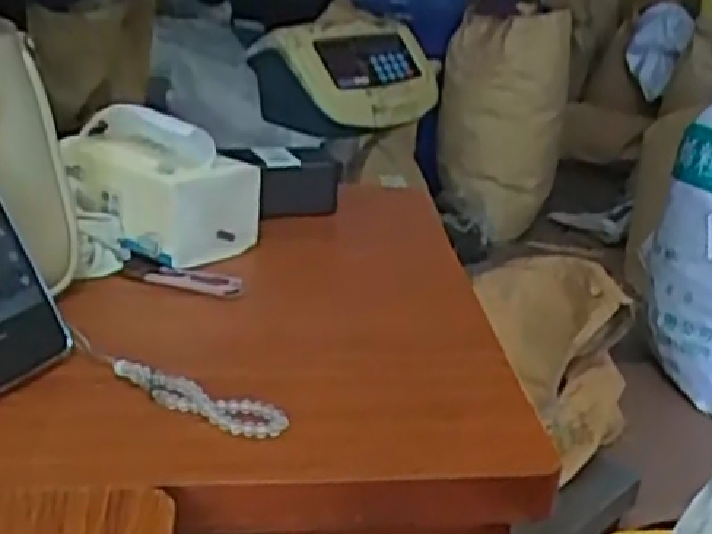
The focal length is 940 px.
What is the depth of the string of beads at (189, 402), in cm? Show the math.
Opposite edges: (113, 372), (289, 426)
Actual span ≈ 10.1 cm
Apparent span = √((289 - 113)² + (426 - 372)²) = 184 px
Depth = focal length × actual span / apparent span = 940 × 10.1 / 184 = 51.6 cm
